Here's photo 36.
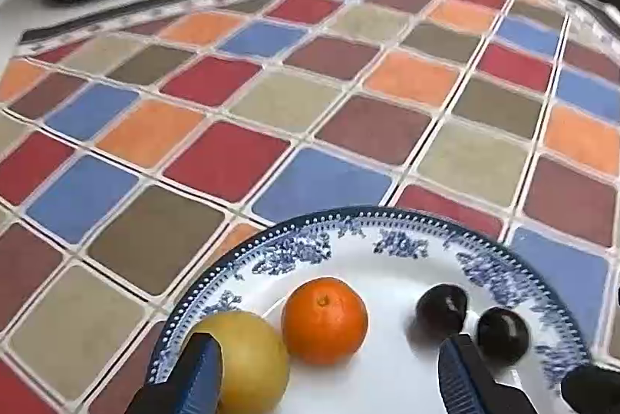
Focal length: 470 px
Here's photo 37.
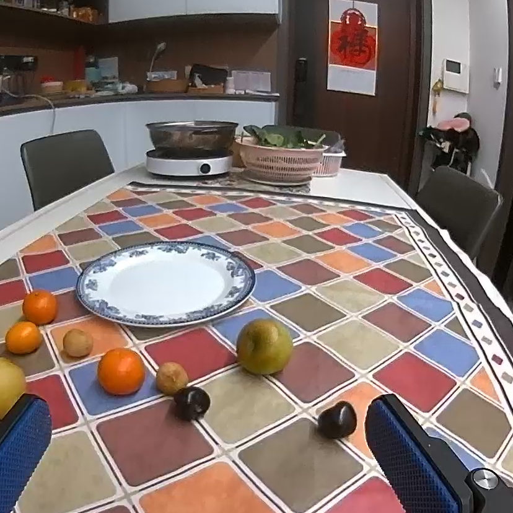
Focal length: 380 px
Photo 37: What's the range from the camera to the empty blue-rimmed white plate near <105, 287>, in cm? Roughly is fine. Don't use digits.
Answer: forty-six centimetres
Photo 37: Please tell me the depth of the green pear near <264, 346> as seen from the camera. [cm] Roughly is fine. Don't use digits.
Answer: thirty-one centimetres
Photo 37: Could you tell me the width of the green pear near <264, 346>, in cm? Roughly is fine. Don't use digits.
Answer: five centimetres
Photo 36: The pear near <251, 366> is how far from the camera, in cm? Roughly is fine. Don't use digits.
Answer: eighteen centimetres
